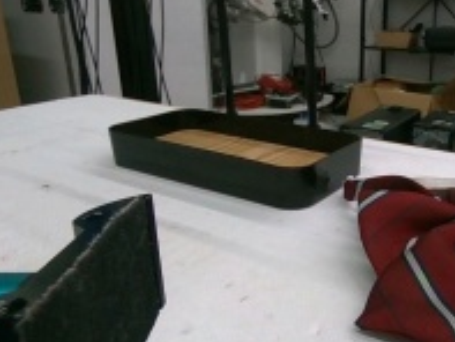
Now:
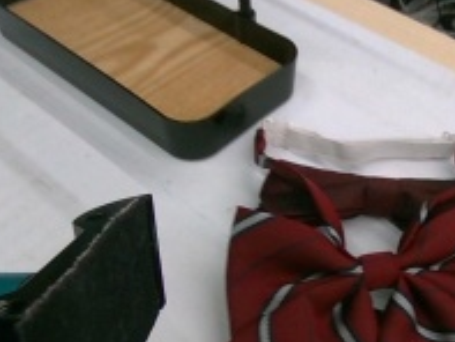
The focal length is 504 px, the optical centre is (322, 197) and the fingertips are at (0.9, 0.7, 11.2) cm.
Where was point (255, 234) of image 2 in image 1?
[378, 205]
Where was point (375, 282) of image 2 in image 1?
out of view
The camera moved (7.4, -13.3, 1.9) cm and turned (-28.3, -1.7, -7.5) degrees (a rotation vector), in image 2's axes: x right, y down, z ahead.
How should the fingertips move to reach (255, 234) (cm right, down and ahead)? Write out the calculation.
In image 1: (378, 205)
Lens distortion: small
With the camera's turn undone = (378, 205) rotated by (28.3, 1.7, 7.5) degrees = (417, -54)
Disparity in y = -54 - 234 = -288 px
Pixels from centre = -54 - 197 = -251 px
Depth = (focal length * move down - pixels from centre * move ahead) / disparity = (504 * (-13.3) - (-251) * 1.9) / (-288) = (-6703.2 - (-476.9)) / (-288) = -6226.3 / (-288) = 21.6 cm
Right of the camera = (x - centre x) * depth / focal length = (255 - 322) * 21.6 / 504 = -2.9 cm
Down from the camera = (y - centre y) * depth / focal length = (234 - 197) * 21.6 / 504 = 1.6 cm
Offset = (right, down, depth) - fingertips = (-2.9, 1.6, 21.6) - (0.9, 0.7, 11.2) = (-3.8, 0.9, 10.4) cm
Is that point where the fingertips would close? no
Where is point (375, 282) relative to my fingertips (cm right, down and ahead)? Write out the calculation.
In image 1: out of view, so can't triangulate
Depth ~ 21.2 cm
Right of the camera = (x - centre x) * depth / focal length = (375 - 322) * 21.2 / 504 = 2.2 cm
Down from the camera = (y - centre y) * depth / focal length = (282 - 197) * 21.2 / 504 = 3.6 cm
Offset = (right, down, depth) - fingertips = (2.2, 3.6, 21.2) - (0.9, 0.7, 11.2) = (1.3, 2.9, 10.0) cm
Is that point where the fingertips would close? no
